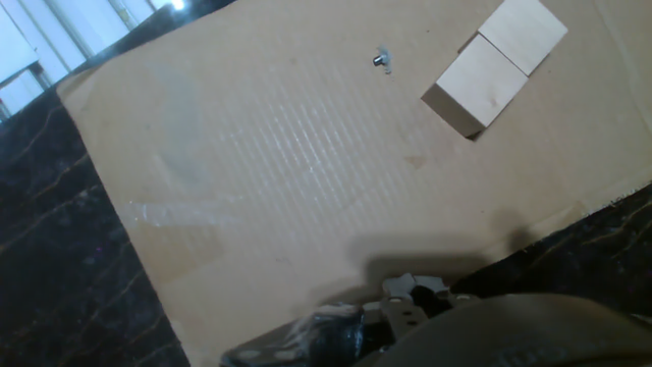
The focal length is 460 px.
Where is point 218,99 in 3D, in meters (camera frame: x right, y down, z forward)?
(-0.096, -0.073, 0.388)

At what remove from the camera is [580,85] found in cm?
39.3

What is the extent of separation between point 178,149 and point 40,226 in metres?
0.132

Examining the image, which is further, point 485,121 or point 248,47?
point 248,47

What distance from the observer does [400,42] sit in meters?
0.392

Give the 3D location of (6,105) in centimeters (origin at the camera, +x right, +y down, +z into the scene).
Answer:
(-27.5, -6.8, 38.9)

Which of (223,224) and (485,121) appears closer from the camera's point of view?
(485,121)

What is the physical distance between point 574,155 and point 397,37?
179mm

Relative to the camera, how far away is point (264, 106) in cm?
38.9

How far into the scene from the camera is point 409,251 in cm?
38.7

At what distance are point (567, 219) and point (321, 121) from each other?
22.3 cm

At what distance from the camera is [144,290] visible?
384mm

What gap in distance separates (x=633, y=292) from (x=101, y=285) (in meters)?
0.445

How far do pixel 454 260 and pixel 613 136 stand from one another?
17.1cm

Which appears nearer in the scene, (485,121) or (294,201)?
(485,121)

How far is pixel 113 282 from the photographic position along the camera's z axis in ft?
1.259

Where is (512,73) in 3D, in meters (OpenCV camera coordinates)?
(0.132, -0.083, 0.341)

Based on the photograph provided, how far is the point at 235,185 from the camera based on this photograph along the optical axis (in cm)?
38.5

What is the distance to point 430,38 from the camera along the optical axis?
39.2 cm

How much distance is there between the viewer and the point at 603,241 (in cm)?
39.1
